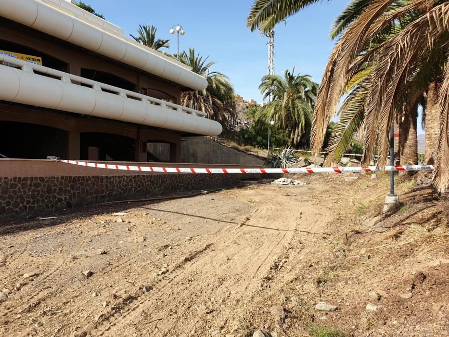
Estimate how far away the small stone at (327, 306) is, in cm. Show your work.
Endpoints: (315, 305), (337, 308)
True size ≈ 27.2 cm
Apparent size = √((337 − 315)² + (308 − 305)²) = 22 px
Focal length ≈ 300 px
Distance from the camera = focal length × true size / apparent size = 300 × 27.2 / 22 = 370.9 cm
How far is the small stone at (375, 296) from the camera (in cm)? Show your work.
Endpoints: (368, 295), (381, 295)
True size ≈ 15.9 cm
Apparent size = 381 − 368 = 13 px
Distance from the camera = focal length × true size / apparent size = 300 × 15.9 / 13 = 366.9 cm
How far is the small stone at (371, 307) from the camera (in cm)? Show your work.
Endpoints: (365, 308), (378, 308)
True size ≈ 15.6 cm
Apparent size = 378 − 365 = 13 px
Distance from the camera = focal length × true size / apparent size = 300 × 15.6 / 13 = 360.0 cm
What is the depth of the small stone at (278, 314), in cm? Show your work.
Endpoints: (279, 305), (279, 324)
True size ≈ 22.3 cm
Apparent size = 324 − 305 = 19 px
Distance from the camera = focal length × true size / apparent size = 300 × 22.3 / 19 = 352.1 cm
